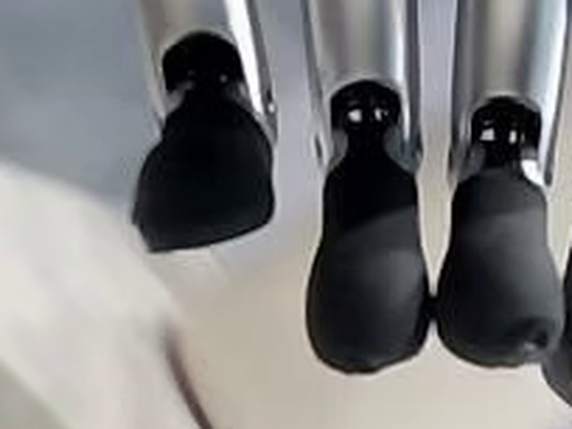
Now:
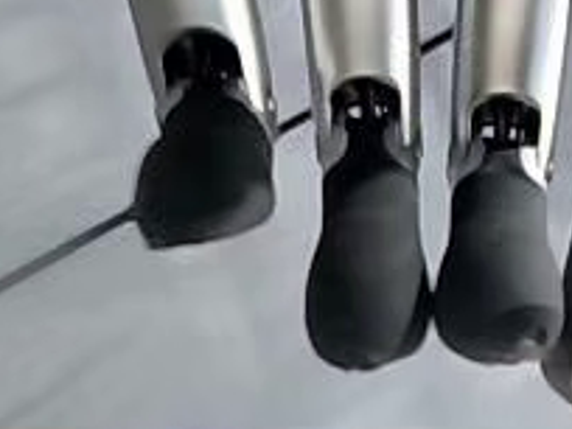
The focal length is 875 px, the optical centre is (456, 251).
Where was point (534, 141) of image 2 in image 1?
on the gripper
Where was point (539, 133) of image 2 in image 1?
on the gripper
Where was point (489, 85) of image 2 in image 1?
on the gripper
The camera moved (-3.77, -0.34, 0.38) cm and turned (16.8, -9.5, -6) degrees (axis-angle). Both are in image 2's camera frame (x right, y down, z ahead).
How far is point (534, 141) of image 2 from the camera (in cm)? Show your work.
In image 1: it moves with the camera, so can't triangulate
Depth by eye ≈ 14.8 cm
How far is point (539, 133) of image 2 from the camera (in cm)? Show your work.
In image 1: it moves with the camera, so can't triangulate
Depth by eye ≈ 14.9 cm
